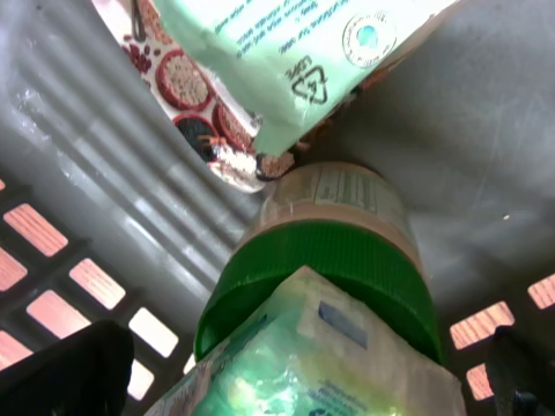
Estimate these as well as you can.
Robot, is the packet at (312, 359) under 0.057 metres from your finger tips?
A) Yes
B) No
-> A) Yes
